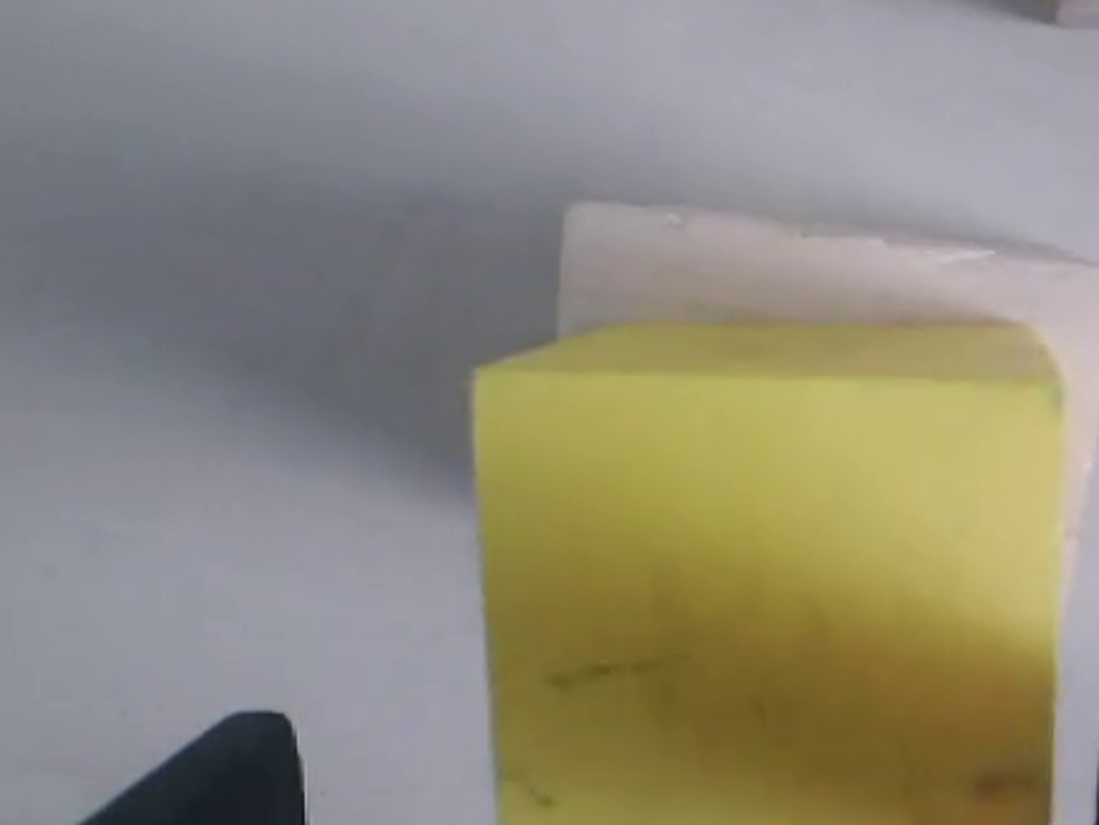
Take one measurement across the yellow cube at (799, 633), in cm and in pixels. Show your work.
Physical span ≈ 5.9 cm
Endpoints: (491, 633), (1057, 633)
Span in the image = 1057 - 491 = 566 px
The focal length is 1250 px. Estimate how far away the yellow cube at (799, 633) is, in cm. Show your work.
Depth = focal length · physical span / span in the image = 1250 · 5.9 / 566 = 13.0 cm
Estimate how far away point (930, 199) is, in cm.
25.2
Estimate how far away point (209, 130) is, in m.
0.288
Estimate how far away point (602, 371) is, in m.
0.130
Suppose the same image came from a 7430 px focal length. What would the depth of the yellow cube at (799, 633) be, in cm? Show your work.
Depth = focal length · physical span / span in the image = 7430 · 5.9 / 566 = 77.5 cm
